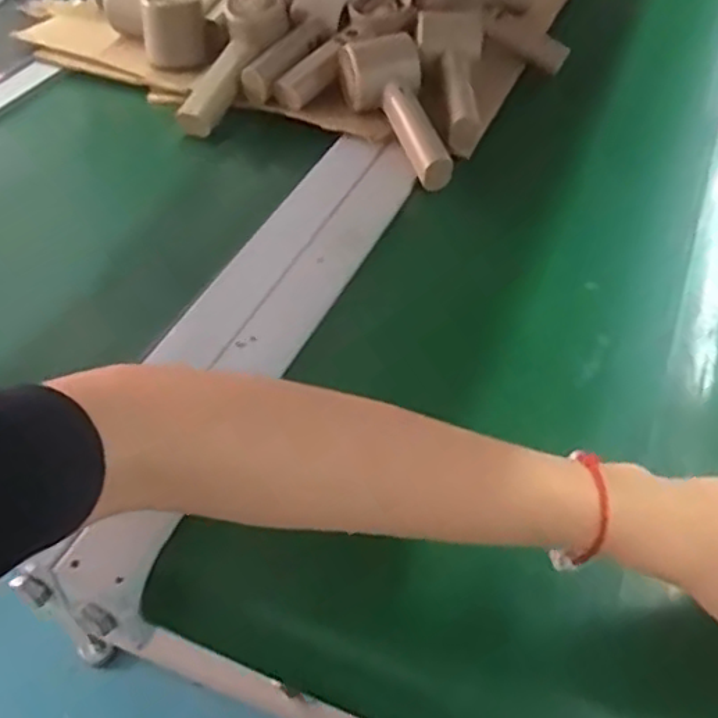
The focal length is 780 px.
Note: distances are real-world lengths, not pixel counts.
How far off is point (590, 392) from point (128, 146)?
17.79 inches

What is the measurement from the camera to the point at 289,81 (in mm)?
679

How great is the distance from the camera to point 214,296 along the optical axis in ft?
1.677

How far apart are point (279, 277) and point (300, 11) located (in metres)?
0.326

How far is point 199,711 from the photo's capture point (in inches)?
39.37

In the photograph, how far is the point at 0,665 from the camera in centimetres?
100.9

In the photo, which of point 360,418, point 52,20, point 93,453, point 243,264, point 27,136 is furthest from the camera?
point 52,20

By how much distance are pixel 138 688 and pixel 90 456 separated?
2.830 feet

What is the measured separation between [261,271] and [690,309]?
304 millimetres

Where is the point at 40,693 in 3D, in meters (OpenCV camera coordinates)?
(-0.417, 0.439, 0.999)

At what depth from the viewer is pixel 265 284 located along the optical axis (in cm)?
52.9

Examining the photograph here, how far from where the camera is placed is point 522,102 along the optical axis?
28.99 inches

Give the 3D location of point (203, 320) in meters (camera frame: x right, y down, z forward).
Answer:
(-0.100, -0.025, 0.497)

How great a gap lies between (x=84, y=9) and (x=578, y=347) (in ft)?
2.077

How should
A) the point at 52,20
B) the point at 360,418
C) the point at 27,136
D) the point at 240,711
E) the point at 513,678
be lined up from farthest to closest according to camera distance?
1. the point at 240,711
2. the point at 52,20
3. the point at 27,136
4. the point at 513,678
5. the point at 360,418

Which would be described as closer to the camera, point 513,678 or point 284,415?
point 284,415

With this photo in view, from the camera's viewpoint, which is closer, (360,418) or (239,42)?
(360,418)

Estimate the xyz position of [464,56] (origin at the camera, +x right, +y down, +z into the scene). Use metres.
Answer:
(0.092, -0.264, 0.689)

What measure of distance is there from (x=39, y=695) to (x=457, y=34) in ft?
3.066

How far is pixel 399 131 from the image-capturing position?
25.41 inches

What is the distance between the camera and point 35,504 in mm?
274

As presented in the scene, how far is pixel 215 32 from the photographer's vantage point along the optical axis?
0.734 metres
